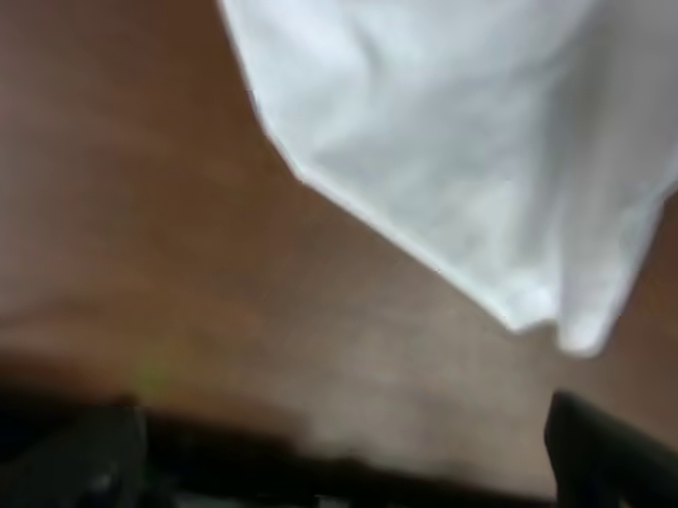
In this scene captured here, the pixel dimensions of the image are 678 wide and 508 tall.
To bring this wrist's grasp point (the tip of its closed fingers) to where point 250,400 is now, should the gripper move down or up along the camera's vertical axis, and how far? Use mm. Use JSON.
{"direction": "down", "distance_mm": 36}

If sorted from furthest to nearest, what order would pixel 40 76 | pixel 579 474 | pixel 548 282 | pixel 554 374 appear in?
pixel 554 374
pixel 548 282
pixel 40 76
pixel 579 474

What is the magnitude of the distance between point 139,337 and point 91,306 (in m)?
0.02

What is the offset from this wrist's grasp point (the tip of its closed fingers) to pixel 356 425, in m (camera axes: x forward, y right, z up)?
(0.144, 0.008, -0.056)

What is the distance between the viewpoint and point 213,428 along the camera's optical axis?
227 mm

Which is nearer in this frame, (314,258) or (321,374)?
(314,258)

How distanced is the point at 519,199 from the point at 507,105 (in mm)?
39

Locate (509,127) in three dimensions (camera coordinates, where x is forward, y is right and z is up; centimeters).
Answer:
(16.9, 6.3, 4.7)

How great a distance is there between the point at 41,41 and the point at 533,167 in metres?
0.17

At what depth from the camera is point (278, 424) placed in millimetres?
231

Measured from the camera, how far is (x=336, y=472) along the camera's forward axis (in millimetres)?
255

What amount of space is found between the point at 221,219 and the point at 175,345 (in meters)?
0.06

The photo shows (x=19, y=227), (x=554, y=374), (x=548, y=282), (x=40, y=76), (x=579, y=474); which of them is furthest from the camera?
(x=554, y=374)

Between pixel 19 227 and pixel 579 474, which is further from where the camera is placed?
pixel 19 227

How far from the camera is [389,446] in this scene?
25.0 centimetres

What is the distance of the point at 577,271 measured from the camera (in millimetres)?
206

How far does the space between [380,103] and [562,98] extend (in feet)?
0.23

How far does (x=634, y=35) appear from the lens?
158 millimetres

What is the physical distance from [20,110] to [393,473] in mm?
246

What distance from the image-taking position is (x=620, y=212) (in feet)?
0.63

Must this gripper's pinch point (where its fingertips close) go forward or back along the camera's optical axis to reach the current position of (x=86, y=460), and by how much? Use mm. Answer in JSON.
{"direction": "back", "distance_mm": 20}

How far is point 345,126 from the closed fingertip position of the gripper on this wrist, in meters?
0.10

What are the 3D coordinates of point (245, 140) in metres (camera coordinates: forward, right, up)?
(0.160, -0.033, 0.039)

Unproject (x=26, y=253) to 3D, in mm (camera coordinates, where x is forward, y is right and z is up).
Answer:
(171, -116, 0)

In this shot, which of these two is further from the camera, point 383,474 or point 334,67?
point 383,474

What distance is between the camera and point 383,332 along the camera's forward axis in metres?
0.21

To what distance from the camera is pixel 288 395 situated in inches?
8.75
